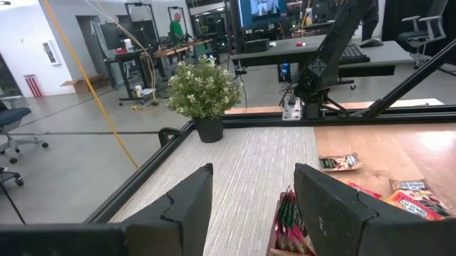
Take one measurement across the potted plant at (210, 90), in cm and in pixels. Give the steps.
True size ≈ 14.7 cm
Endpoints: (185, 115), (229, 73)
Size in pixels = √((229 - 185)² + (115 - 73)²) = 61 px
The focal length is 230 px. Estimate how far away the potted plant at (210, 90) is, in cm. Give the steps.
Depth = focal length × true size / size in pixels = 230 × 14.7 / 61 = 55.4 cm
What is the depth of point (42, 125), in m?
4.063
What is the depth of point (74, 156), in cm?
272.2
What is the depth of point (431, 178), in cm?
38.5
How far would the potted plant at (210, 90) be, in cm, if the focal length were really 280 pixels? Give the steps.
Depth = focal length × true size / size in pixels = 280 × 14.7 / 61 = 67.5 cm
